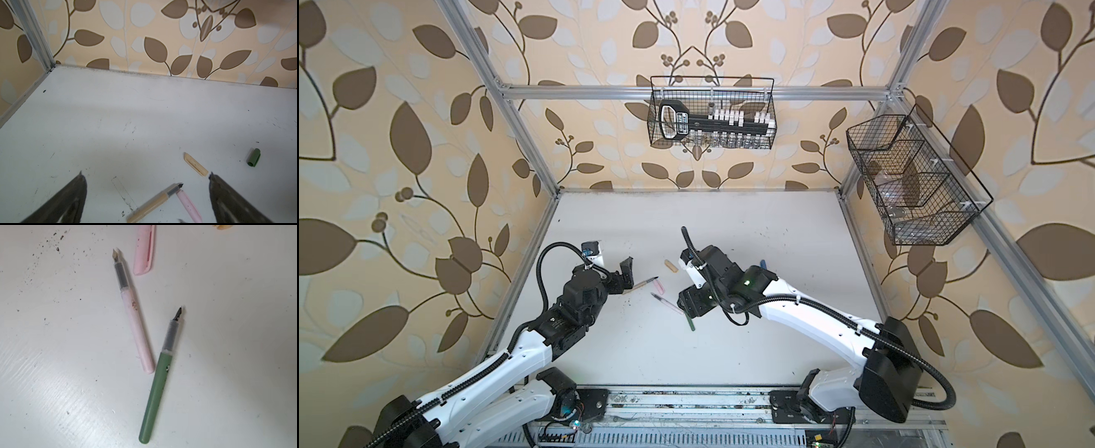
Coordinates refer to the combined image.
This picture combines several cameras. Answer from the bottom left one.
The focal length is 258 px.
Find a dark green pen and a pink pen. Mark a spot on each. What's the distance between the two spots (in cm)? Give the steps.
Dark green pen: at (157, 385), depth ≈ 23.8 cm
Pink pen: at (132, 317), depth ≈ 25.4 cm
Difference across the image ≈ 6.3 cm
Depth difference = 25.4 - 23.8 = 1.6 cm
Total distance = √(difference across the image² + depth difference²) = √(6.3² + 1.6²) = 6.5 cm
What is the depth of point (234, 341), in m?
0.234
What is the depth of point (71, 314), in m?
0.283
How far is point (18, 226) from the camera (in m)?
0.318
